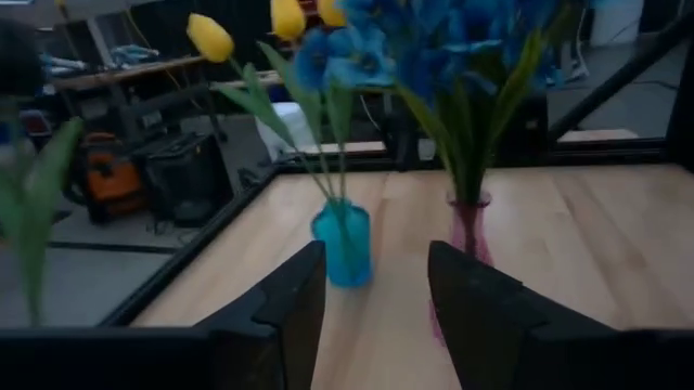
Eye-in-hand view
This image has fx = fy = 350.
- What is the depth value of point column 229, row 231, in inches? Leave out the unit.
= 23.0
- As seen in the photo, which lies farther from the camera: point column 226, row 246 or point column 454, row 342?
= point column 226, row 246
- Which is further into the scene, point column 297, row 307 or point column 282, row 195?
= point column 282, row 195
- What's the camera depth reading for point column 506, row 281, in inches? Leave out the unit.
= 3.0
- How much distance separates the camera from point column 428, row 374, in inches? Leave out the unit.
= 12.0
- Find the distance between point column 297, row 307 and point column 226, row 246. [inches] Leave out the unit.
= 20.1
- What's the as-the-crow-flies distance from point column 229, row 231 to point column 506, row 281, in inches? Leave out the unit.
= 22.0
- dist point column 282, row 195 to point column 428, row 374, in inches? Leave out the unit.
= 17.8
